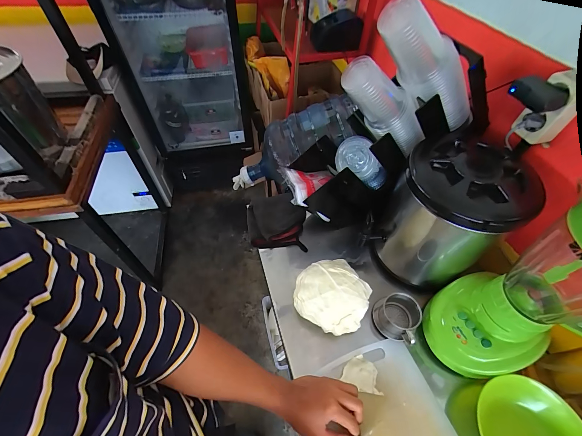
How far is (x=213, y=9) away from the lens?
112.0cm

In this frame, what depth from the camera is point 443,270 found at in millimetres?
559

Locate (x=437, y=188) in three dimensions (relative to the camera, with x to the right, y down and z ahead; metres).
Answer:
(0.258, -0.052, 0.474)

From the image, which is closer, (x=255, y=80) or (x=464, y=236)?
(x=464, y=236)

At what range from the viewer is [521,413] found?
1.490ft

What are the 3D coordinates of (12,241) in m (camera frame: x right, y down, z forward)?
(-0.221, 0.019, 0.213)

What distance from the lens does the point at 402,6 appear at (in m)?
0.375

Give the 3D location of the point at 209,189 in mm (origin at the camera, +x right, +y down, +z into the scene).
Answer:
(-517, -181, 1716)

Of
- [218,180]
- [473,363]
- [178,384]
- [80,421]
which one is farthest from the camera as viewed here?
[218,180]

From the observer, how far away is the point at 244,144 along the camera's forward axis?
63.37 inches

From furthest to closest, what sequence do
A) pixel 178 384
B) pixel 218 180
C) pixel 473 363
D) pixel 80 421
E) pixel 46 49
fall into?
pixel 218 180 → pixel 46 49 → pixel 473 363 → pixel 178 384 → pixel 80 421

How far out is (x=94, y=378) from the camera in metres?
0.235

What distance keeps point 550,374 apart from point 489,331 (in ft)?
0.361

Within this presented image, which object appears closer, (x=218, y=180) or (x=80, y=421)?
(x=80, y=421)

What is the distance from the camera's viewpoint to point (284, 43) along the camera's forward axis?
110.9cm

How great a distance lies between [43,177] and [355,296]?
2.890ft

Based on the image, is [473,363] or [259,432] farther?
[259,432]

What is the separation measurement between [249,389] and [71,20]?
137.3 cm

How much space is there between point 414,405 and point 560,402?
0.218 m

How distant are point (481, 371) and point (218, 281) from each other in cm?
119.2

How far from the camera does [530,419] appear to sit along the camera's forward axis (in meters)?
0.445

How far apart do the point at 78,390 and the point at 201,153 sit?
4.948ft

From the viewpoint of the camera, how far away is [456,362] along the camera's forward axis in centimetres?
50.4
